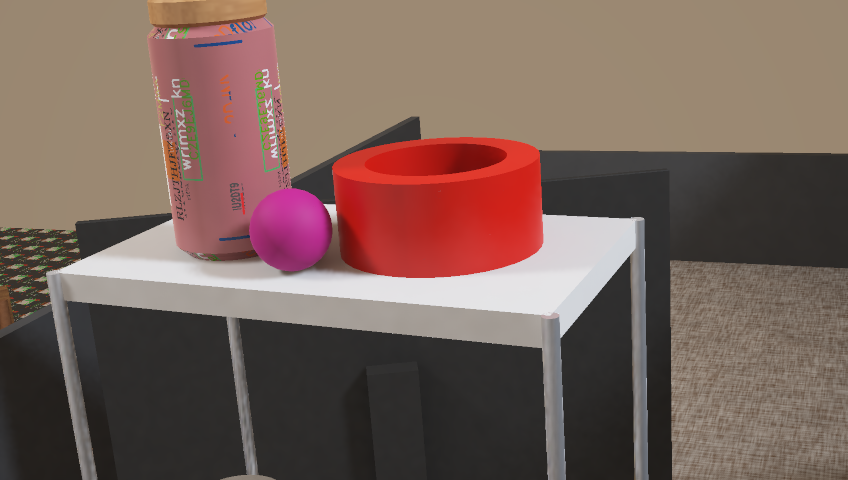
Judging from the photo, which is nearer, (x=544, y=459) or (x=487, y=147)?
(x=487, y=147)

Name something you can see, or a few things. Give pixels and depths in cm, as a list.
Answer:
- ball [290, 229]: 55.4 cm

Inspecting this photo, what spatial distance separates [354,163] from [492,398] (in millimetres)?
677

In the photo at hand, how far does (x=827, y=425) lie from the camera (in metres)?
1.597

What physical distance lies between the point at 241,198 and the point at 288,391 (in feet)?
2.107

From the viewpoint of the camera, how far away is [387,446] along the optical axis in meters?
1.202

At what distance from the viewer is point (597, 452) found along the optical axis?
1.255m

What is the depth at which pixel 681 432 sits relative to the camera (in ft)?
5.278

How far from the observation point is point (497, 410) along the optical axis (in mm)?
1230

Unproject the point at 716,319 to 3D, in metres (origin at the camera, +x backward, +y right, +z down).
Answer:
(-2.019, 0.531, 0.144)

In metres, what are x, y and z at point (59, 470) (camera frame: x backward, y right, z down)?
(-1.409, -0.462, 0.292)

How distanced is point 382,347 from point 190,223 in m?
0.618

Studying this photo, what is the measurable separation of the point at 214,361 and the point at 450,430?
270 mm

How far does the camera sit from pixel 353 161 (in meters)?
0.599

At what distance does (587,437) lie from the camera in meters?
1.249

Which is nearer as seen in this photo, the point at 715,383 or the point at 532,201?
the point at 532,201

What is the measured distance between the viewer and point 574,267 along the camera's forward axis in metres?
0.551

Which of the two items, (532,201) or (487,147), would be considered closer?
(532,201)
